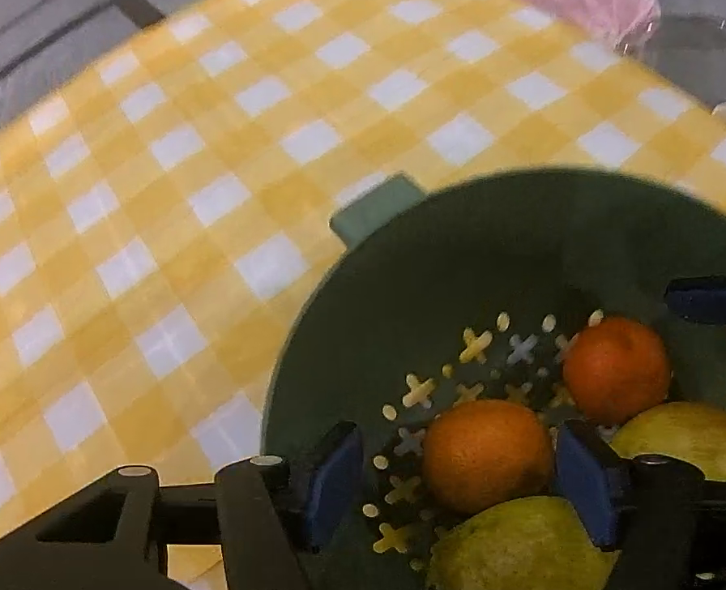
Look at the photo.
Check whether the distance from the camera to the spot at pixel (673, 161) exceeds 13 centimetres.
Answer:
yes
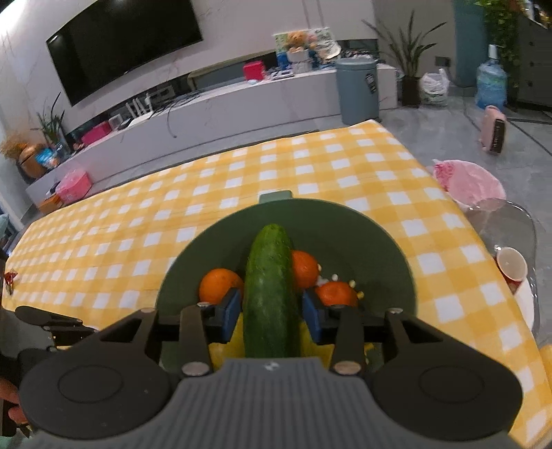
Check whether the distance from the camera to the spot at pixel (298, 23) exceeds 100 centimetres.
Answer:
yes
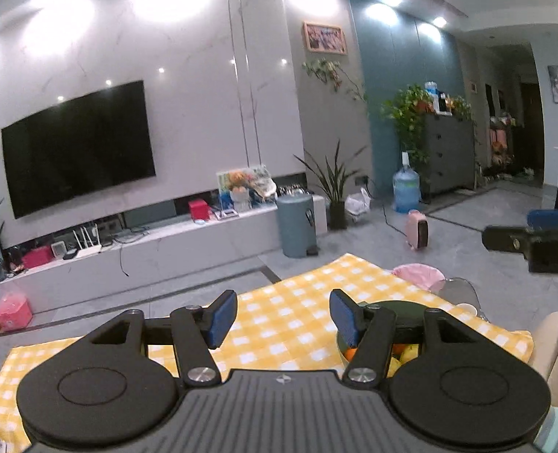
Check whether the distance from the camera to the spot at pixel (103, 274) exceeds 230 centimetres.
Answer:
no
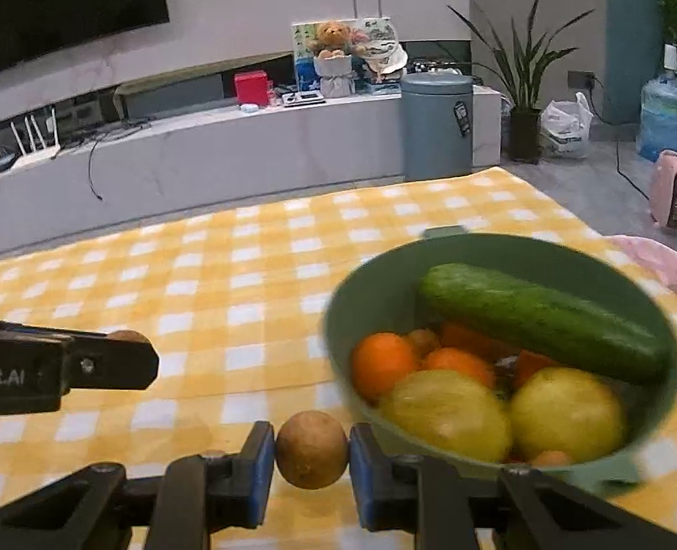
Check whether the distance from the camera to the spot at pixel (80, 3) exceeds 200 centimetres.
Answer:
no
